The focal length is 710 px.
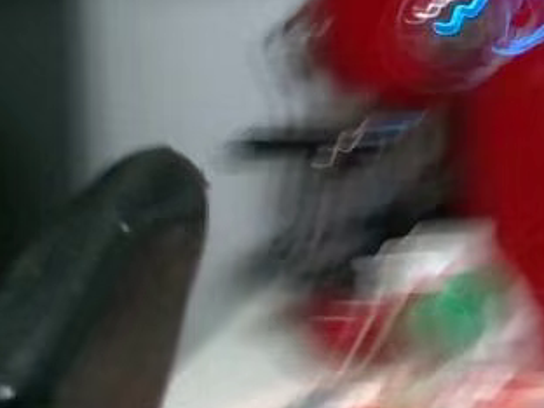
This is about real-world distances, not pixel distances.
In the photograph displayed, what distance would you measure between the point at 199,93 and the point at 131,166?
725 mm

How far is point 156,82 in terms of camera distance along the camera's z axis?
0.816m

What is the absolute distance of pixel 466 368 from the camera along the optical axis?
0.311m

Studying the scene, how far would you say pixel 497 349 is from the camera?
321mm

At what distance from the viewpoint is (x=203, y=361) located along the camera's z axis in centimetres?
53.1

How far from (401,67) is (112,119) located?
0.439 meters

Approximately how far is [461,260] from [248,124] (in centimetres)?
49.3

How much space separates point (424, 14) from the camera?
45.0 cm

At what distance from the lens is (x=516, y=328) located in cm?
32.9

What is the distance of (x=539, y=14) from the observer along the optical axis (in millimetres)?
434

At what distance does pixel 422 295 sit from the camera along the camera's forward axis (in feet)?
1.010

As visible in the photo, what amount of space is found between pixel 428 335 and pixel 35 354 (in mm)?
264

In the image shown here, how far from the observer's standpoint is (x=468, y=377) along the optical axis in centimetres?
31.1

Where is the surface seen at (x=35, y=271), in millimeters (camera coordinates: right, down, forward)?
(-21, 6, 70)

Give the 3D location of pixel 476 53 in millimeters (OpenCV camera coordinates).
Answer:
(133, -98, 445)

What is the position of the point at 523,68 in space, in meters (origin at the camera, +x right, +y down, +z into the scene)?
(0.164, -0.088, 0.442)

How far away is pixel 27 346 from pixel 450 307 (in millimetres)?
268
